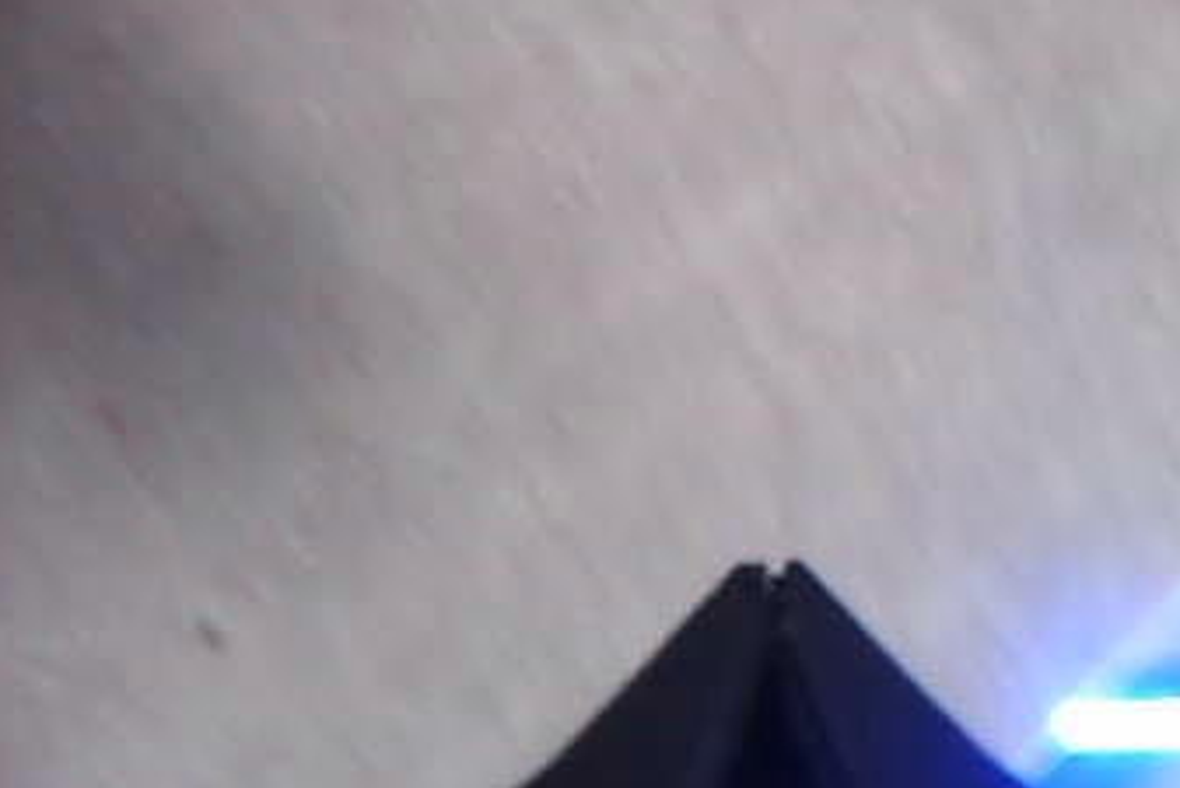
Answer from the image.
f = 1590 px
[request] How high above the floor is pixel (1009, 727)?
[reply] 0.000 metres
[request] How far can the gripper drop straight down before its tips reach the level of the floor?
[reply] 0.152 metres
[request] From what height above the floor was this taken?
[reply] 0.268 metres
